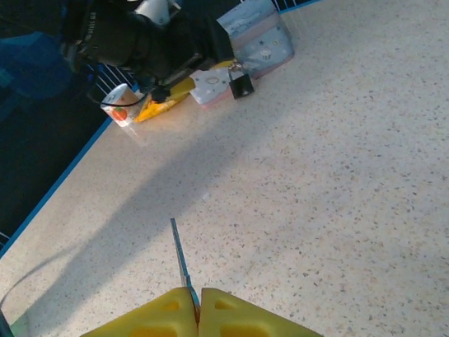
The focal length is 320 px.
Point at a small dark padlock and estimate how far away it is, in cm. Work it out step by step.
Location: (240, 84)
Edge pixels: (230, 83), (249, 76)
Apparent size = sqrt((249 - 230)^2 + (83 - 76)^2) = 20 px
Real size ≈ 2.9 cm
Distance = focal length * real size / apparent size = 320 * 2.9 / 20 = 46.4 cm
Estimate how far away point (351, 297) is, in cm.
23.2
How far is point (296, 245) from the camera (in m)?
0.285
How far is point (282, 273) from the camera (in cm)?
27.7
